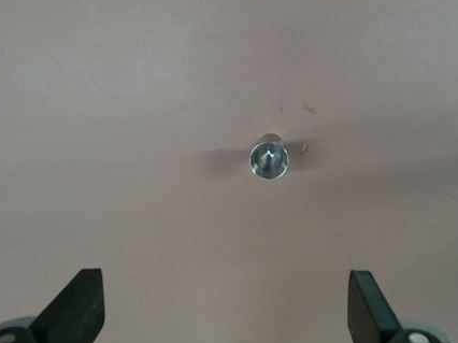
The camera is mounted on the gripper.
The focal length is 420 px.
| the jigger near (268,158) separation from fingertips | 35.9 cm |
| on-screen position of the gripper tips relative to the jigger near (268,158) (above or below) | below |
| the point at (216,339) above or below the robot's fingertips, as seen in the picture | below |
